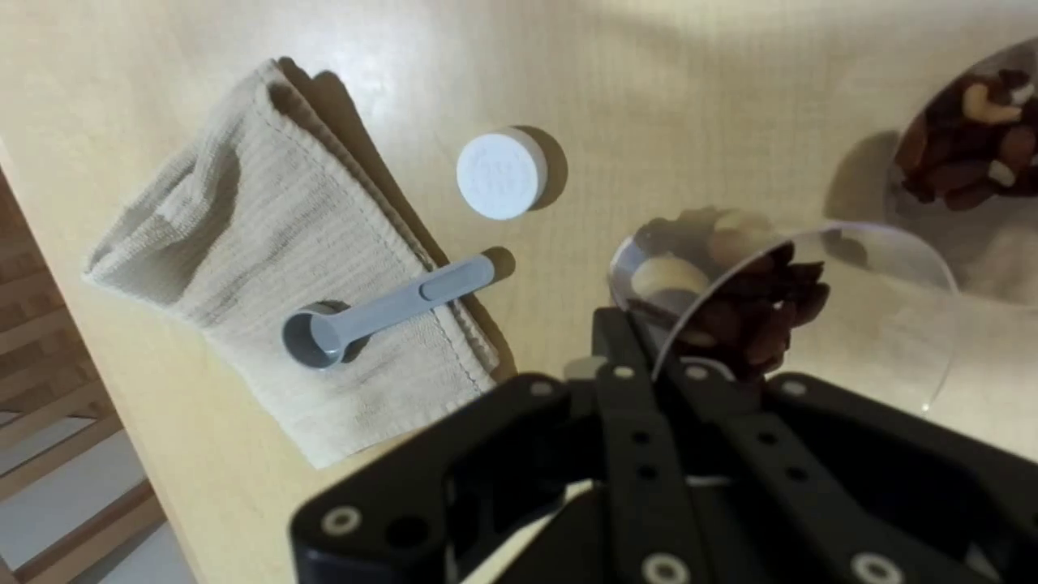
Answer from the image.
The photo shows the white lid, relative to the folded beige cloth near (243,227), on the right.
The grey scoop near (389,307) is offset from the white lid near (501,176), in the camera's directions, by 6.6 cm to the left, 6.6 cm down and 4.9 cm forward.
